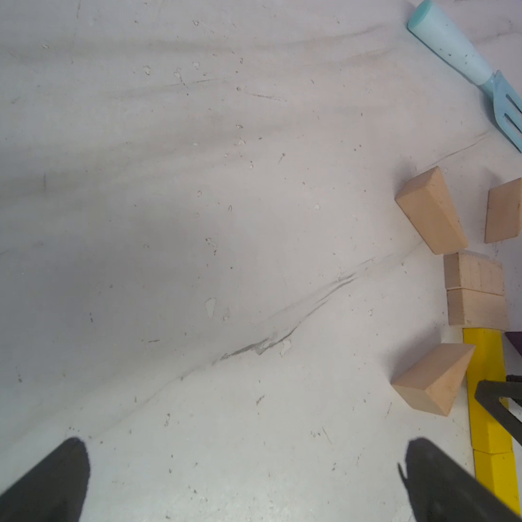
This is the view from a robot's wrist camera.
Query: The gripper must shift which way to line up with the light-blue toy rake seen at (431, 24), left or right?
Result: right
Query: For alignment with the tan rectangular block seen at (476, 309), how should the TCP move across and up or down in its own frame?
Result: right 19.1 centimeters, then down 6.0 centimeters
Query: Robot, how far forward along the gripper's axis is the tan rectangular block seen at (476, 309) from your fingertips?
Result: ~16.9 centimeters
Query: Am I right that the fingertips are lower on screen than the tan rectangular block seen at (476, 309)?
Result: yes
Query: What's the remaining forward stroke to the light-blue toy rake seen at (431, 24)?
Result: ~30.7 centimeters
